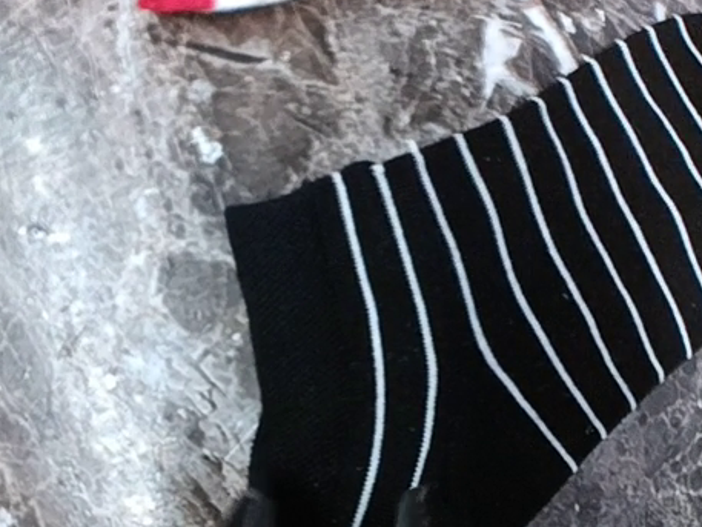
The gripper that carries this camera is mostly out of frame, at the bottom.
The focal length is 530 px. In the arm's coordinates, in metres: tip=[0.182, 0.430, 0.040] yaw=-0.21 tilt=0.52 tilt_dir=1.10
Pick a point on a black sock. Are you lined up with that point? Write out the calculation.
Black sock: at (512, 269)
Where the gripper would land: (322, 477)
Gap right in the image ≈ 0.040 m
Gap up in the image ≈ 0.040 m
Image right, in the arm's axes = (cos(yaw), sin(yaw)) = (cos(-0.21), sin(-0.21)) = (0.978, -0.208)
Image up, in the arm's axes = (-sin(yaw), cos(yaw)) = (0.208, 0.978)
Move = gap right × image right + gap up × image up = 0.040 × (0.978, -0.208) + 0.040 × (0.208, 0.978) = (0.047, 0.031) m
Target = tip + move = (0.182, 0.430) + (0.047, 0.031) = (0.229, 0.461) m
Distance to move = √(0.047² + 0.031²) = 0.056 m
Lined up (within 0.02 m)? 0.056 ≥ 0.02, so no
